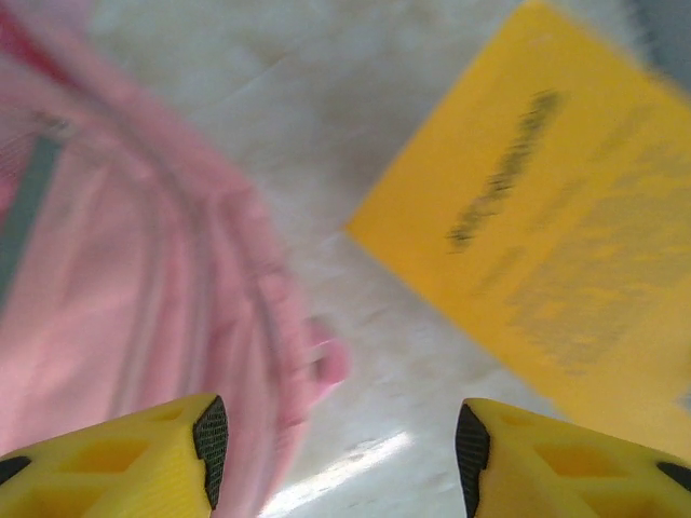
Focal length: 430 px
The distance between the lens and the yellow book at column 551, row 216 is 20 centimeters.
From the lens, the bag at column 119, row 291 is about 18 centimeters away.
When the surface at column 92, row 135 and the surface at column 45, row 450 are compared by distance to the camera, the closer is the surface at column 45, row 450.
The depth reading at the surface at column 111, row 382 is 17 centimeters.
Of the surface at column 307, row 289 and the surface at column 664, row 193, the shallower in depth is the surface at column 664, row 193.
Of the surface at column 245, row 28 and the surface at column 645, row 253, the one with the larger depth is the surface at column 245, row 28.
